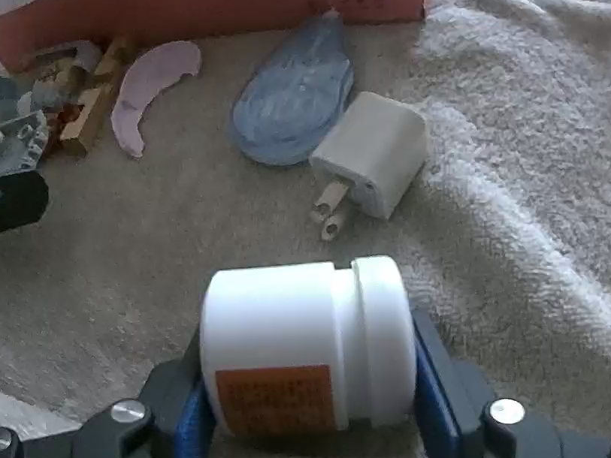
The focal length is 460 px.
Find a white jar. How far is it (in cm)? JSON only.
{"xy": [304, 353], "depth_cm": 8.7}
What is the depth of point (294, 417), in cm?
8.8
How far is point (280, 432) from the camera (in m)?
0.09
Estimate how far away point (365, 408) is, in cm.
8.9
